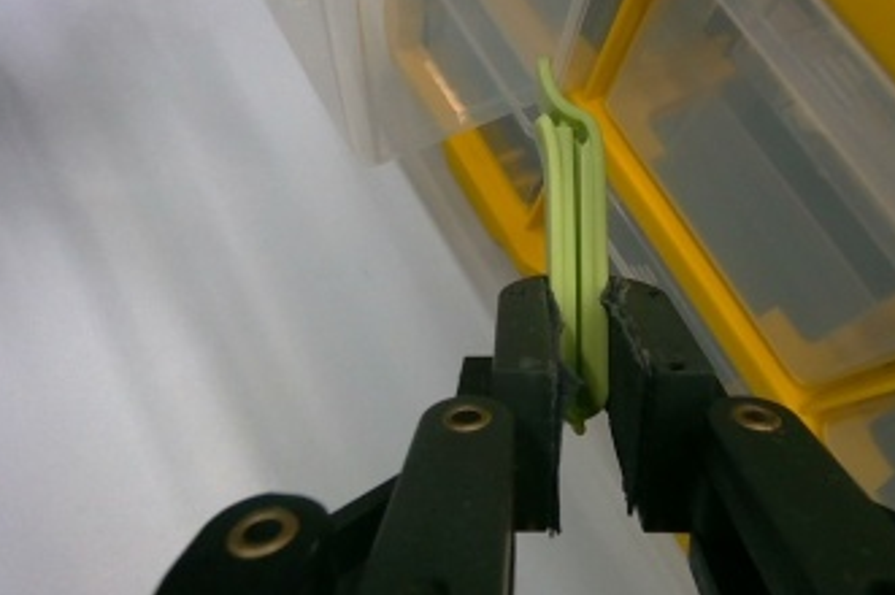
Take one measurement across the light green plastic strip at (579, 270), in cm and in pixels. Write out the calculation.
Actual size: about 4.7 cm
Edge pixels: (566, 102), (591, 415)
Size in pixels = sqrt((591 - 566)^2 + (415 - 102)^2) = 314 px
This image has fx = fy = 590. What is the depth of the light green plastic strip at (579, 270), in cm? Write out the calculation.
Depth = focal length * actual size / size in pixels = 590 * 4.7 / 314 = 8.8 cm
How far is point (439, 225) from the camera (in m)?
0.306
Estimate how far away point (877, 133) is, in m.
0.119
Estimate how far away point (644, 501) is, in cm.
7.8
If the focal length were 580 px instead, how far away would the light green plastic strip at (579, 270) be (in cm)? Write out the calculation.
Depth = focal length * actual size / size in pixels = 580 * 4.7 / 314 = 8.7 cm
